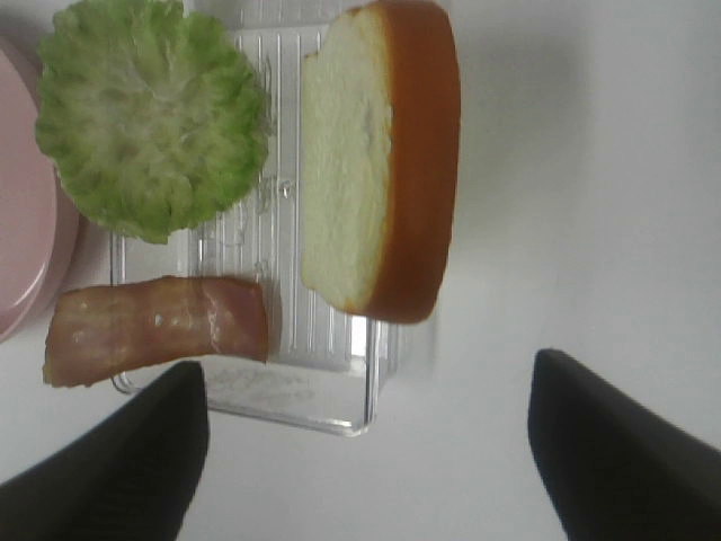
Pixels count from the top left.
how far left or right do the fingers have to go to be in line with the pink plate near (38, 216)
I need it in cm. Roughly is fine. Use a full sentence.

The side offset from the fingertips to the pink plate works out to 19 centimeters left.

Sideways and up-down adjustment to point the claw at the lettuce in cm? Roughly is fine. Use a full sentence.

Lining up the fingers on the lettuce means moving them 10 centimeters left and 3 centimeters up.

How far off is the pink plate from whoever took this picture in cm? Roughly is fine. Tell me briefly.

The depth at the pink plate is 34 centimeters.

